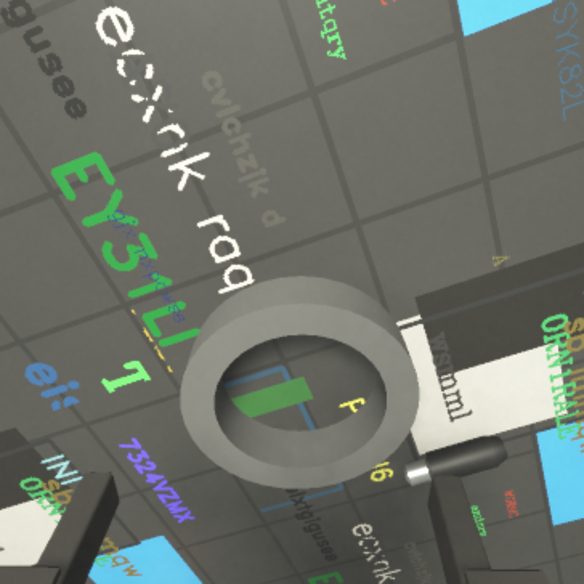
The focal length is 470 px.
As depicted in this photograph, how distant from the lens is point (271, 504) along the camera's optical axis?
0.899 feet

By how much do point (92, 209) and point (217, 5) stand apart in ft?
0.292

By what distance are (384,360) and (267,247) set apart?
0.068 meters

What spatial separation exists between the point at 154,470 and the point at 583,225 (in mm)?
243

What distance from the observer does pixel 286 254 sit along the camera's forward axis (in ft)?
0.654

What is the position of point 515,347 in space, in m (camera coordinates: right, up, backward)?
(0.108, -0.026, -0.222)

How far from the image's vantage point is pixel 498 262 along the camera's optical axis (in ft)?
0.658

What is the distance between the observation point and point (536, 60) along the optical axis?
163 millimetres

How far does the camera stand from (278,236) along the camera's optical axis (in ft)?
0.642

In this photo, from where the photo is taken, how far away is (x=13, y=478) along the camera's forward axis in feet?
0.862

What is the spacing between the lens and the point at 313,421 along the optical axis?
0.244 metres

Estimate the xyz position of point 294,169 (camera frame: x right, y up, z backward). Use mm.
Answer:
(1, 48, -182)

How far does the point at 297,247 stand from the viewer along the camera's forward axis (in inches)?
7.80
